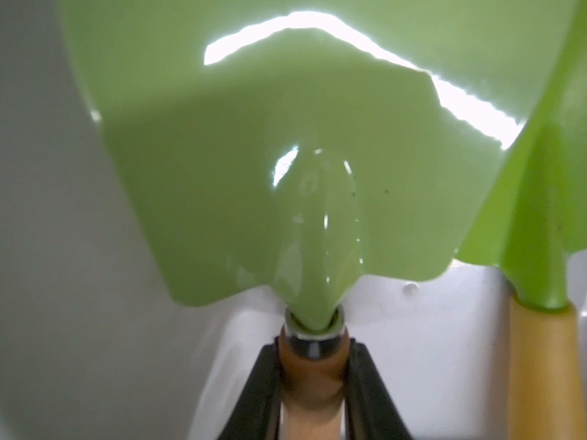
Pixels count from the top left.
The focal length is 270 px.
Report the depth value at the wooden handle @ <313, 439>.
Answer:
8.3 centimeters.
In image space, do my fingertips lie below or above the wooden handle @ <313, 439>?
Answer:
Above.
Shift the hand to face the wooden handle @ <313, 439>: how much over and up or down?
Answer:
Right 0.2 centimeters / down 1.0 centimeters.
